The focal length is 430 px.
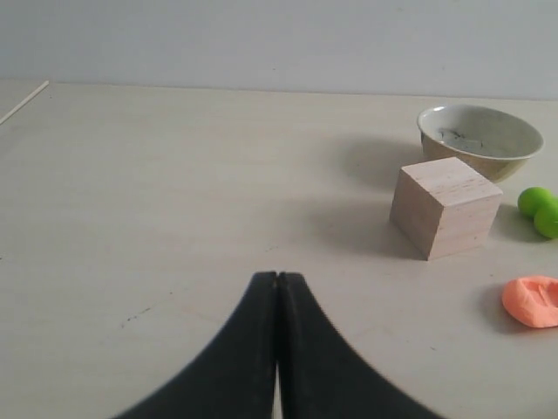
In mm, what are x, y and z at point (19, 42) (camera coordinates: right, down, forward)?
(-377, -216, 634)

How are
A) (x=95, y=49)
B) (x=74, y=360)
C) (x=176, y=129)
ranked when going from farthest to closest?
(x=95, y=49), (x=176, y=129), (x=74, y=360)

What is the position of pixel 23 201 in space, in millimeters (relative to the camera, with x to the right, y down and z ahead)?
(-250, 11, 426)

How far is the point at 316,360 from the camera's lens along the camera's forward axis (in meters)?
0.075

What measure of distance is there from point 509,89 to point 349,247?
45.2 centimetres

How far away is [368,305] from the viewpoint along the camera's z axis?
332 millimetres

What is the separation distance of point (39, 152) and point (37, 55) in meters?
0.227

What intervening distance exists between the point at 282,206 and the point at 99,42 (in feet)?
1.326

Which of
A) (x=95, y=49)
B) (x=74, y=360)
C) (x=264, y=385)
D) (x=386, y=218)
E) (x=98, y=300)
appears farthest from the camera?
(x=95, y=49)

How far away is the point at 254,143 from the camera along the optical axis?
532mm

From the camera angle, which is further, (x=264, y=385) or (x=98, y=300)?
(x=98, y=300)

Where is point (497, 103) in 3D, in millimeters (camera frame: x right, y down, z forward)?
(333, -131, 655)

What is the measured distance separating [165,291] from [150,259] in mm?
39

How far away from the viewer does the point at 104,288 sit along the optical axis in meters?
0.340

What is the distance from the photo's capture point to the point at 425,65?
643 mm

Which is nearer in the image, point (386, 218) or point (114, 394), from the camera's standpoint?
point (114, 394)

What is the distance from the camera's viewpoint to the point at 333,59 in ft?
2.102

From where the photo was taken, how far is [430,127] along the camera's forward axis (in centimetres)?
50.2

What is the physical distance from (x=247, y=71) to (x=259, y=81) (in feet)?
0.080

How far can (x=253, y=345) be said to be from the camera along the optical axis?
0.079 m

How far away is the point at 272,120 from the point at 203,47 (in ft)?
0.527

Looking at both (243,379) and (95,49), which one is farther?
(95,49)

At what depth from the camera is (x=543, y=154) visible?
530 mm
